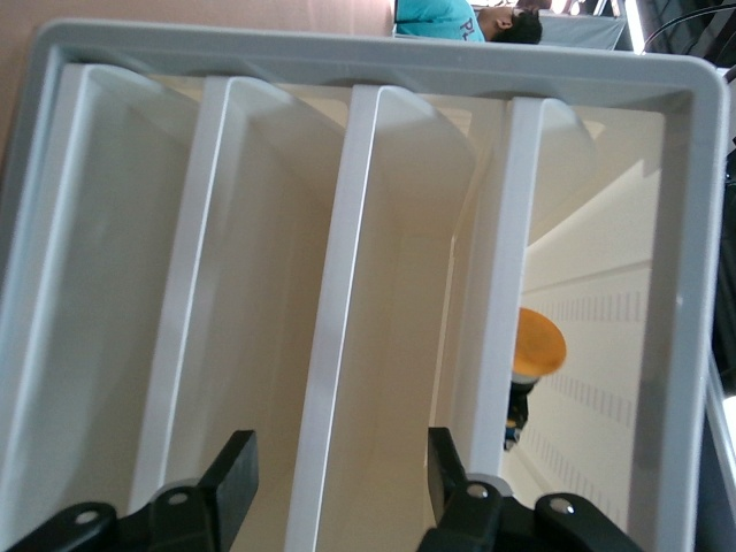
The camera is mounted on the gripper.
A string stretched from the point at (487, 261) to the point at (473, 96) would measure 7.2 cm.
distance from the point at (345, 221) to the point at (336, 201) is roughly 0.9 cm
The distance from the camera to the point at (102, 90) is 20.4 cm.
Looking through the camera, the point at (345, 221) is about 18.1 cm away.
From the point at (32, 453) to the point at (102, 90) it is 16.8 cm.
